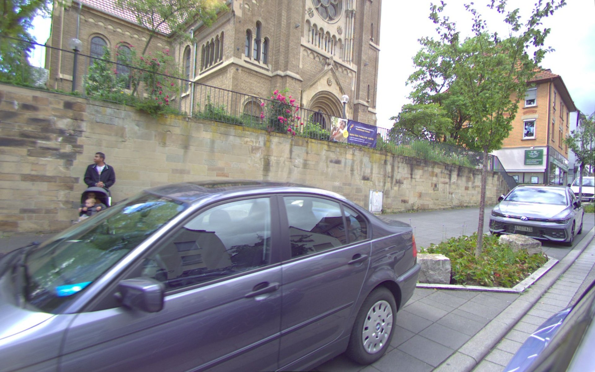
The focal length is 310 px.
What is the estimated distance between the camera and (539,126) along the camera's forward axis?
30844 mm

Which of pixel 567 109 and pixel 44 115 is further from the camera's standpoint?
pixel 567 109

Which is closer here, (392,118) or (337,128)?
(337,128)

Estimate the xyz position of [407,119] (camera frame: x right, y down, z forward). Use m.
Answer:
(8.76, -4.66, 23.70)

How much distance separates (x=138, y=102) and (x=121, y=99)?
701 millimetres

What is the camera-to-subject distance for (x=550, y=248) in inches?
278

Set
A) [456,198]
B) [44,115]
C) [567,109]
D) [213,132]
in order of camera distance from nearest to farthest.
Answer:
1. [44,115]
2. [213,132]
3. [456,198]
4. [567,109]

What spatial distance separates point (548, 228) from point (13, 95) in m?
12.1

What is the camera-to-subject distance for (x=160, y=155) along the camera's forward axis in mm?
7718

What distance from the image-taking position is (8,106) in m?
6.13

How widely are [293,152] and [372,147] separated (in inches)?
152

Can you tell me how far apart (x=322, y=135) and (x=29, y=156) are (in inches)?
334

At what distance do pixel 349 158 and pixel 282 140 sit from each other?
298 centimetres

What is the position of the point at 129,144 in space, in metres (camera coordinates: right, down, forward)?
(-3.90, -0.86, 7.30)

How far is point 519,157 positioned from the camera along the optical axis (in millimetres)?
31937

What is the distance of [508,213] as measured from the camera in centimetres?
800

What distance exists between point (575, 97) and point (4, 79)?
160 feet

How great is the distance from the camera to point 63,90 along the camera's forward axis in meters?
6.83

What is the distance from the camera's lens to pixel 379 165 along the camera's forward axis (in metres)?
12.3

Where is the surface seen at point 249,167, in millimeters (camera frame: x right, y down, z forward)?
(-1321, -428, 9100)

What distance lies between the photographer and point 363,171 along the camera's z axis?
1178 cm

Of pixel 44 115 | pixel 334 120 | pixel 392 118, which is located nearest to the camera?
pixel 44 115
